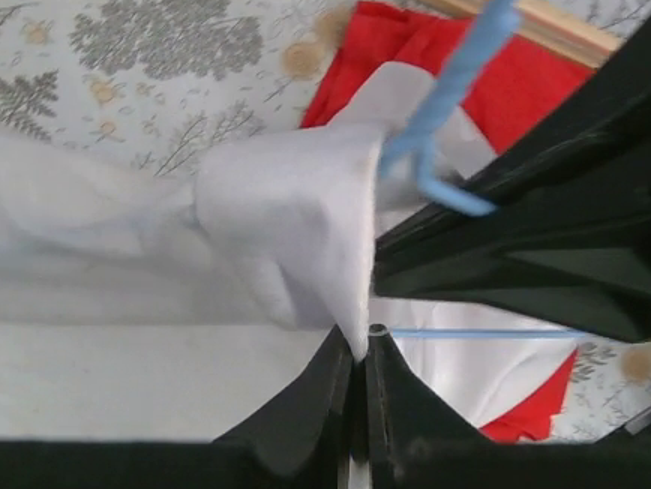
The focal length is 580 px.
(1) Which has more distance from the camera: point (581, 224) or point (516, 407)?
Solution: I'd go with point (516, 407).
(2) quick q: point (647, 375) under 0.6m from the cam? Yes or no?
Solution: Yes
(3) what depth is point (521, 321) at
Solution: The depth is 0.342m.
